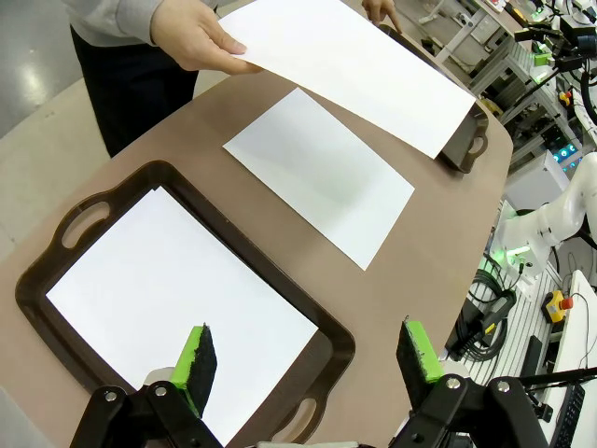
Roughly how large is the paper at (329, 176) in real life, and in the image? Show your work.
Physical size ≈ 29.1 cm
Edges: (261, 116), (389, 229)
Apparent size = √((389 − 261)² + (229 − 116)²) = 171 px
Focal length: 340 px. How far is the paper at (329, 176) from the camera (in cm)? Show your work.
Depth = focal length × physical size / apparent size = 340 × 29.1 / 171 = 57.9 cm
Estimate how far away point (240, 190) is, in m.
0.490
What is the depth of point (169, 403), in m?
0.084
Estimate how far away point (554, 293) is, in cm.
84.8
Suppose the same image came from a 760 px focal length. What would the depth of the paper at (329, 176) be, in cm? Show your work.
Depth = focal length × physical size / apparent size = 760 × 29.1 / 171 = 129.3 cm
